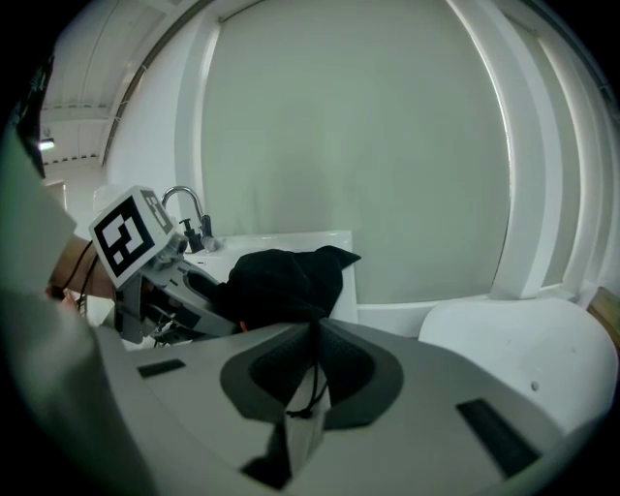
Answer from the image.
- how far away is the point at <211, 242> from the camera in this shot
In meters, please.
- About 0.475 m from the camera.
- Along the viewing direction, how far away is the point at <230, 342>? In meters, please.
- Around 0.060 m.
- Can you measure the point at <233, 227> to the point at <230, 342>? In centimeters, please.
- It's about 71.6 cm.
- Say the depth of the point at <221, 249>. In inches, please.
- Estimated at 19.8 in.
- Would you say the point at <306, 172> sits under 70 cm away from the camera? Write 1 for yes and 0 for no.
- 1
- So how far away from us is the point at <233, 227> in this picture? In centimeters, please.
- Looks like 67.0 cm.
